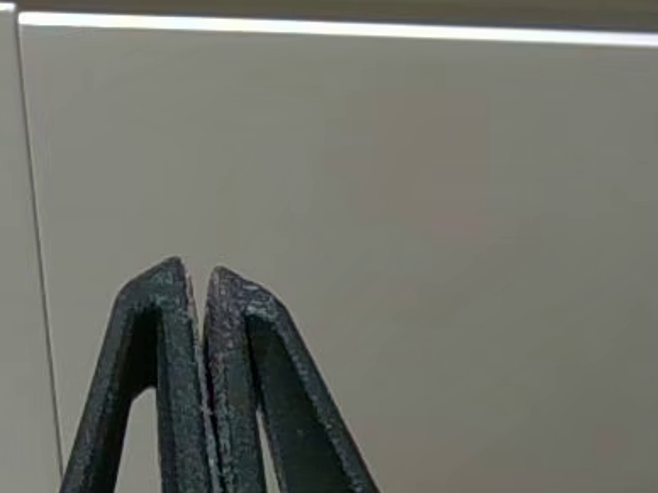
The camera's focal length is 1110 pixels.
[request] Guess how far the spot at pixel column 277, row 153 is from the lens.
[reply] I'd estimate 30.3 cm.
[request] How far away from the viewer does the spot at pixel column 72, row 68 sit?
[reply] About 28.3 cm.
[request] What distance is the spot at pixel column 390, row 44 from the camera at?
[reply] Its depth is about 28.6 cm.
[request] What distance is the spot at pixel column 224, row 141 from the camera at?
[reply] Depth: 29.9 cm.
